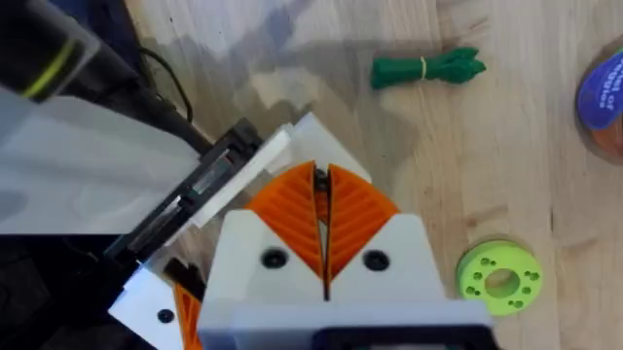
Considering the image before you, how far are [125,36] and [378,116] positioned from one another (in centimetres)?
26.2

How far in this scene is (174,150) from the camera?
6.81 inches

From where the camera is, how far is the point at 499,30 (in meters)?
0.339

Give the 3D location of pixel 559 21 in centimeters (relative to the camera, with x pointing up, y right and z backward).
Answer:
(14.0, 22.9, -33.4)

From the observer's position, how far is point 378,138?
0.376m

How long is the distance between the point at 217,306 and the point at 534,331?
464 mm

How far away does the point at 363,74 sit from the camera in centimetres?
35.7

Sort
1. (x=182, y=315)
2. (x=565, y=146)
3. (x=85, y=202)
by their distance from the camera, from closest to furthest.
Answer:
(x=85, y=202)
(x=182, y=315)
(x=565, y=146)

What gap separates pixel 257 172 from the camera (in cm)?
18.8

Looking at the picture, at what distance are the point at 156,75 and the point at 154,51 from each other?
24 millimetres

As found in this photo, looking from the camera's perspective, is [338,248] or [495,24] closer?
[338,248]

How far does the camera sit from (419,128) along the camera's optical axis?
370 mm

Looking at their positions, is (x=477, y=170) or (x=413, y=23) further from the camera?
(x=477, y=170)

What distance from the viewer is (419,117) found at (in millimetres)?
367

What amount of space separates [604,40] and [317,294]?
38.3cm

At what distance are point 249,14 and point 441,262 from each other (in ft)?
1.119

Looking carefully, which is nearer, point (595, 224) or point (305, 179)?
point (305, 179)

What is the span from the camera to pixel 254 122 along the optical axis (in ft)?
1.237

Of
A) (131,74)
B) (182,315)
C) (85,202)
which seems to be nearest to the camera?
(85,202)

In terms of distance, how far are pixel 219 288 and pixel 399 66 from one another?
274 mm

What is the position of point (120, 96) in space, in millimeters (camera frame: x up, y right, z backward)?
(38, -102, -186)

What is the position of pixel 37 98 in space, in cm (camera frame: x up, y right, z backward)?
(1.9, -7.3, -9.4)

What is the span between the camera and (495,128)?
0.366 meters
